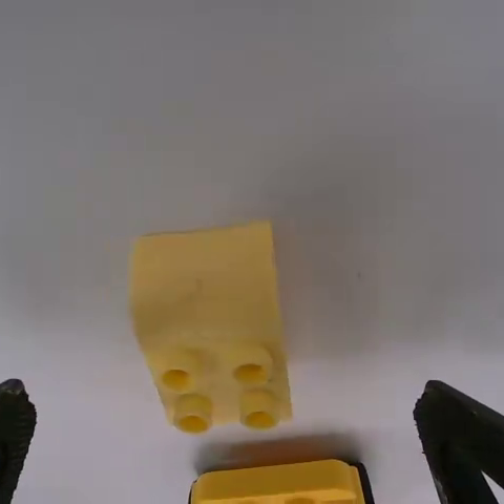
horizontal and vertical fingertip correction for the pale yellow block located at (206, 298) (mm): left 3 / up 27
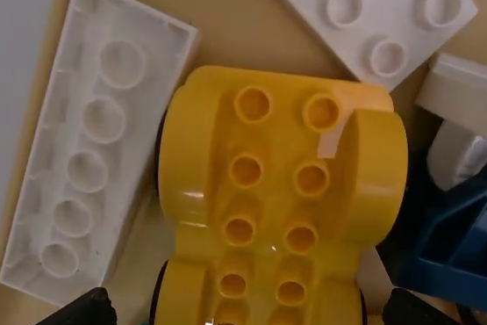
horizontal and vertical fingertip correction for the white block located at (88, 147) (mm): left 48 / up 37
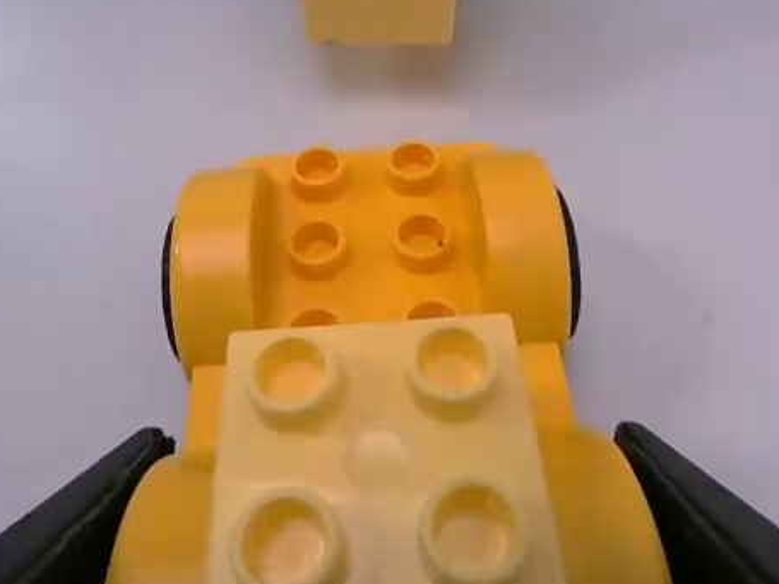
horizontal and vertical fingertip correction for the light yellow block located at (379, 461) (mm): left 2 / up 22
